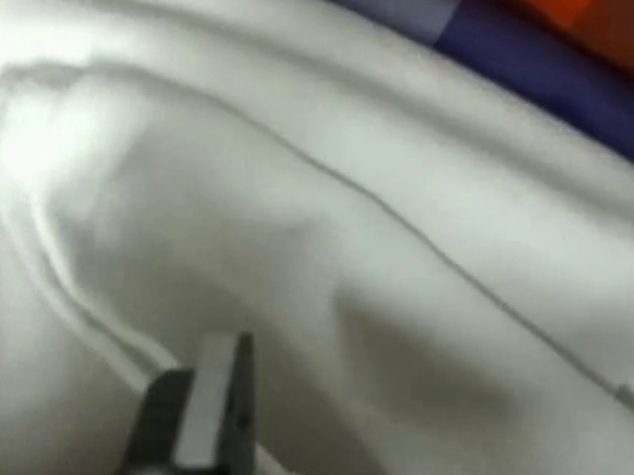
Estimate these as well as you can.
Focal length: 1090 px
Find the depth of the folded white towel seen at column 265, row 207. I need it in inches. ~7.2 in
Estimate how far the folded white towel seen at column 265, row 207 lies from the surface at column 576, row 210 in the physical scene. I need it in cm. ~5.3 cm
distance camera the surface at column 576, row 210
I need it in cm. ~18.4 cm
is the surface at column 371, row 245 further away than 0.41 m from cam No
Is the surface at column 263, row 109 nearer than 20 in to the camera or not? Yes
